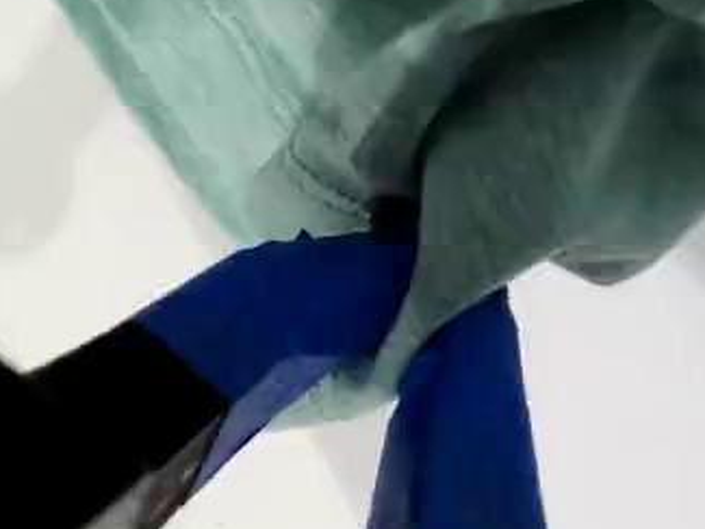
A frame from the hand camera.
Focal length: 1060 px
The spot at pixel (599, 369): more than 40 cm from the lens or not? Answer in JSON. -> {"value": false}
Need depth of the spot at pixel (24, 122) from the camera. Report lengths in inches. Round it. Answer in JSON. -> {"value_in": 12}
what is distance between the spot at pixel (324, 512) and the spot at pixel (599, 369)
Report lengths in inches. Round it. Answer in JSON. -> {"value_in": 4}
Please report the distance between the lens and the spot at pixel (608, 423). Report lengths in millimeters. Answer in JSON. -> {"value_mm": 225}
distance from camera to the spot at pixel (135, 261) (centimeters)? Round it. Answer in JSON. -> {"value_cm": 30}
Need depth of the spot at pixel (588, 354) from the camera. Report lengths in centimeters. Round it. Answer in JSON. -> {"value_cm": 22}
